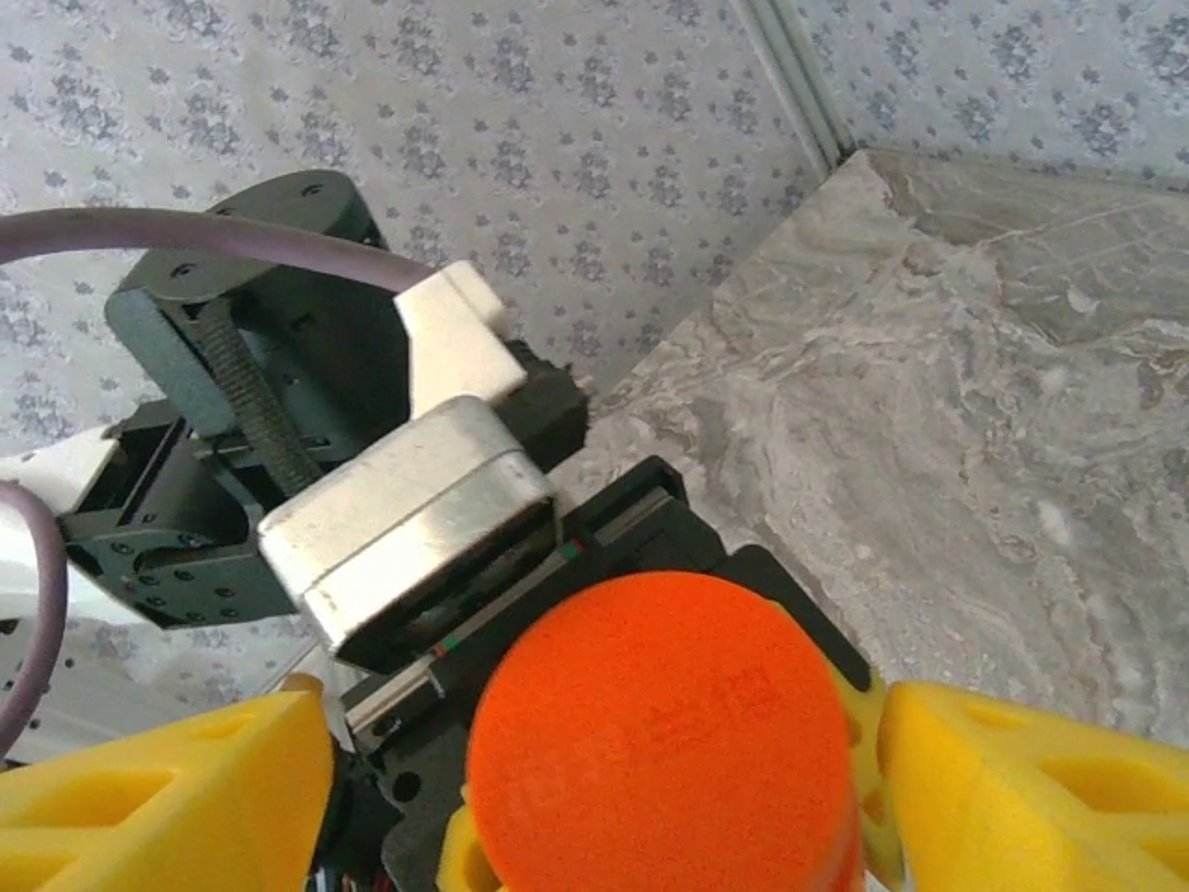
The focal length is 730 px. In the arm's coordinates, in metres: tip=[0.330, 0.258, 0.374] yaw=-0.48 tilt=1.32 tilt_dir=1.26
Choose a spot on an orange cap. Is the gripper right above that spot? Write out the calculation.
Orange cap: at (658, 734)
Where the gripper would land: (605, 721)
Error right in the picture ≈ 0.006 m
Error up in the picture ≈ -0.003 m
Picture right, in the arm's axes = (cos(yaw), sin(yaw)) = (cos(-0.48), sin(-0.48)) = (0.887, -0.462)
Picture up, in the arm's axes = (-sin(yaw), cos(yaw)) = (0.462, 0.887)
Move = error right × picture right + error up × picture up = 0.006 × (0.887, -0.462) + (-0.003) × (0.462, 0.887) = (0.004, -0.005) m
Goal = tip + move = (0.330, 0.258) + (0.004, -0.005) = (0.334, 0.253) m
Distance to move = √(0.004² + (-0.005)²) = 0.006 m
Lined up (within 0.02 m)? 0.006 < 0.02, so yes
